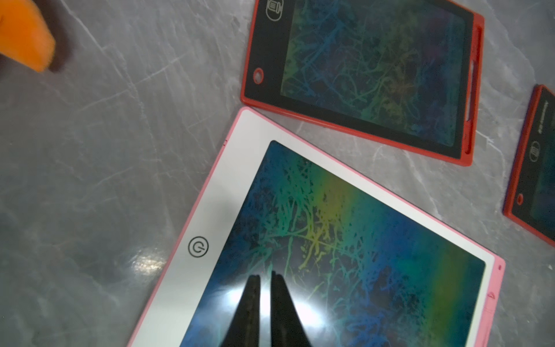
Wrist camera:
what is distance of the surface at column 97, row 325 to the camera
I need it in centimetres.
=> 11.6
How distant is the surface at column 44, row 276 from the surface at column 44, row 182 (centimetres)?
=> 5.1
Depth to the surface at column 244, row 215, please. I need it in centimetres.
=> 13.6
Please tell me the depth of the surface at column 203, row 227 as seen from the camera. I need it in centimetres.
=> 13.0
Depth reading at the surface at column 299, row 255 (centimetres)?
=> 14.4
What distance is there between the surface at column 139, row 142 and the surface at column 203, row 227 (centimetres)?
=> 6.6
Are the camera and the surface at column 139, row 142 separated by more than 21 centimetres? Answer yes or no.
=> No
